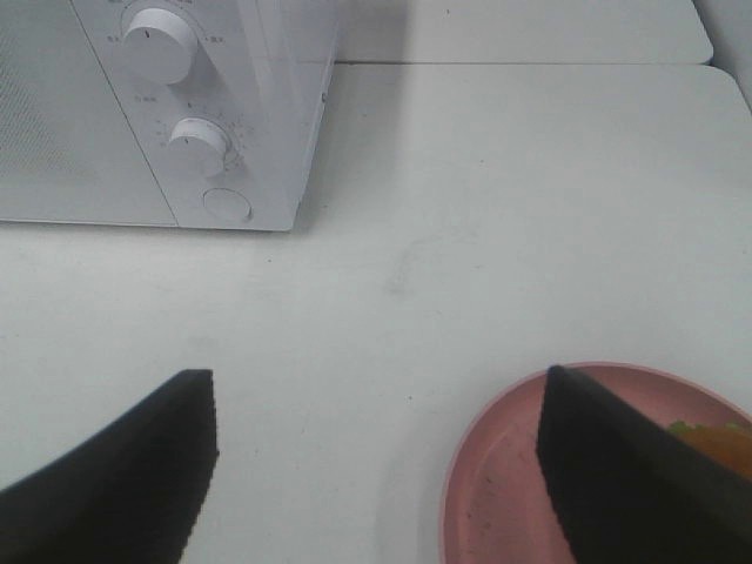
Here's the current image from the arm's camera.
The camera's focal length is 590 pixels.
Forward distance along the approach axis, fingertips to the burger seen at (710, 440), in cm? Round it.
~13 cm.
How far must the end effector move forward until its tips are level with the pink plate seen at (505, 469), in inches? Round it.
~7 in.
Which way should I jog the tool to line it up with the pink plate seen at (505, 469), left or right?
Right.
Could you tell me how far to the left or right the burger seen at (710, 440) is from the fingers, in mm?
161 mm to the right.
